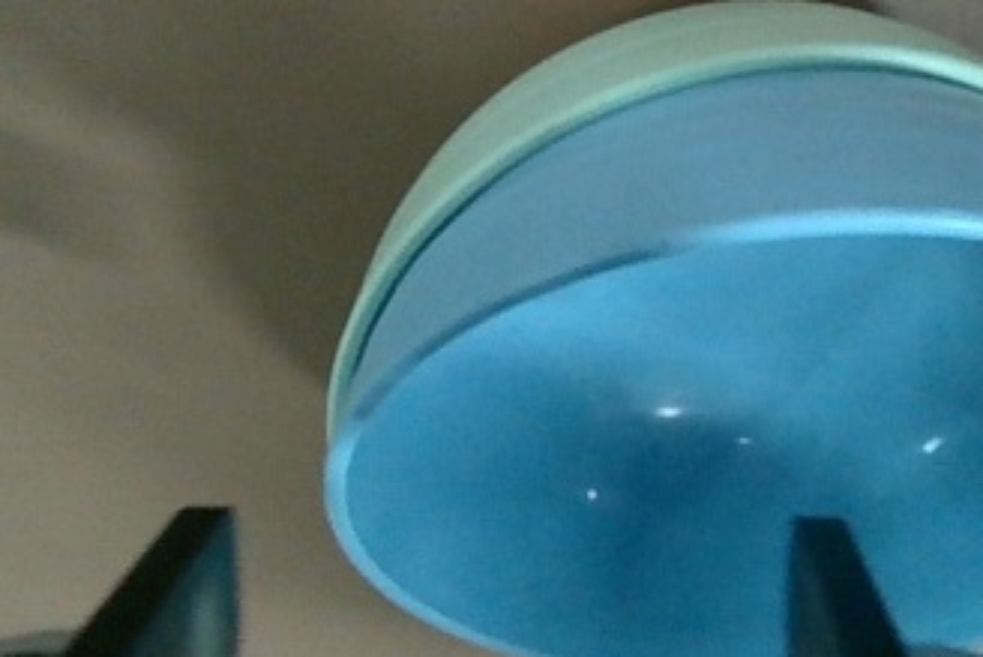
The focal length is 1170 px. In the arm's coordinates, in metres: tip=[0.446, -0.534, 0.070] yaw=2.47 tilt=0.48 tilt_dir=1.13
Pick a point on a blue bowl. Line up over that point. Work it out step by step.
Blue bowl: pixel (858, 292)
Spot straight below the gripper: (486, 321)
Gap right in the picture ≈ 0.073 m
Gap up in the picture ≈ -0.006 m, ignoring height (the point only appears above the landing spot because of the viewpoint)
Picture right, in the arm's axes = (cos(yaw), sin(yaw)) = (cos(2.47), sin(2.47)) = (-0.783, 0.622)
Picture up, in the arm's axes = (-sin(yaw), cos(yaw)) = (-0.622, -0.783)
Move = gap right × picture right + gap up × picture up = 0.073 × (-0.783, 0.622) + (-0.006) × (-0.622, -0.783) = (-0.053, 0.050) m
Target = tip + move = (0.446, -0.534) + (-0.053, 0.050) = (0.393, -0.484) m
Length of the move = √((-0.053)² + 0.050²) = 0.073 m
Lined up before moving (within 0.02 m)? 0.073 ≥ 0.02, so no
